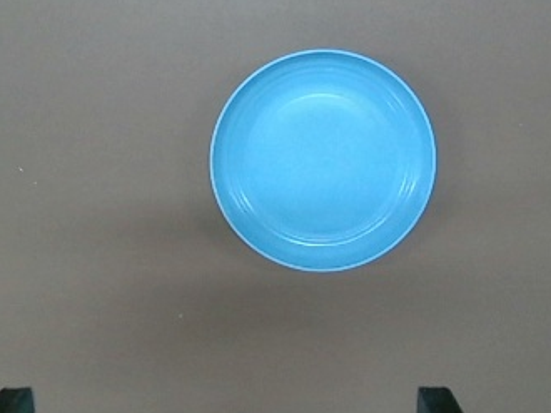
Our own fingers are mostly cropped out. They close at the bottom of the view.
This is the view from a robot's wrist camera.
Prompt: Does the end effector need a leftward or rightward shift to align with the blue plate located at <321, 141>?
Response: Should be right.

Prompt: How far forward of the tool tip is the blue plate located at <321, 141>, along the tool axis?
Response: About 425 millimeters, forward only.

